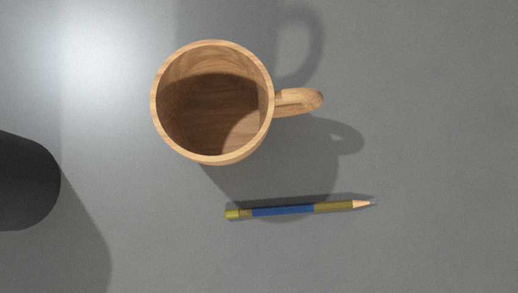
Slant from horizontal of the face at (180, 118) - 77°
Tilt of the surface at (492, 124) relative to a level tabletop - 0°
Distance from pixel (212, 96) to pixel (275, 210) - 9.8 centimetres
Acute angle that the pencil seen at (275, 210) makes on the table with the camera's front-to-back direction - 89°
